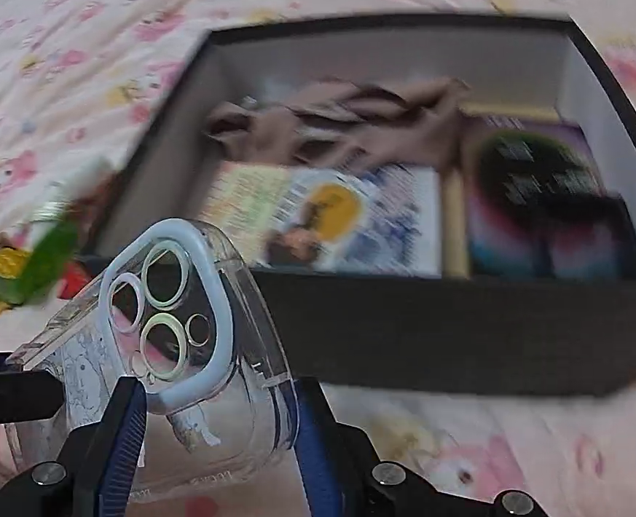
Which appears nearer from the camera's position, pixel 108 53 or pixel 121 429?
pixel 121 429

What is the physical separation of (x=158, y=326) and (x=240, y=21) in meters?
0.495

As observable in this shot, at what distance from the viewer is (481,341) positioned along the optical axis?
18.6 centimetres

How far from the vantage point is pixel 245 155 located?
0.308 meters

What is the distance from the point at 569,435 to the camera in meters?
0.200

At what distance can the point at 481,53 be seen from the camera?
0.308 meters

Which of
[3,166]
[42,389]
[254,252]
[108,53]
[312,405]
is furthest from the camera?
[108,53]

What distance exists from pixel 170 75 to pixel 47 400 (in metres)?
0.421

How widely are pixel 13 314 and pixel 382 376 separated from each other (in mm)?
276

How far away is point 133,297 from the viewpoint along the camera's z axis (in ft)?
0.394

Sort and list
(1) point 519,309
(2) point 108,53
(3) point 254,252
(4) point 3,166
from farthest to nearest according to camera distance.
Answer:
1. (2) point 108,53
2. (4) point 3,166
3. (3) point 254,252
4. (1) point 519,309

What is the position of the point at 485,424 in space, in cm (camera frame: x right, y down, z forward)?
(9.2, 8.4, 21.5)

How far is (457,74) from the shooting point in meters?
0.327

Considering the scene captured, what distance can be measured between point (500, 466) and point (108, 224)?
0.237 metres

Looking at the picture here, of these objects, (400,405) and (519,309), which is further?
(400,405)

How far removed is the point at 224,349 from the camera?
0.331 ft

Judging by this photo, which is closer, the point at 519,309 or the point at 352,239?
the point at 519,309

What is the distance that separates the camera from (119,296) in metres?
0.124

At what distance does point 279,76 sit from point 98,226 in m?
0.214

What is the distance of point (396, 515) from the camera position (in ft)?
0.221

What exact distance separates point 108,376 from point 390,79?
0.308 metres

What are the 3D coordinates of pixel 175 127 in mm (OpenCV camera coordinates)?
(-92, -88, 279)

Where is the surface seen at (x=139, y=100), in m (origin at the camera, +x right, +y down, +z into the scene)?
(-0.186, -0.174, 0.439)
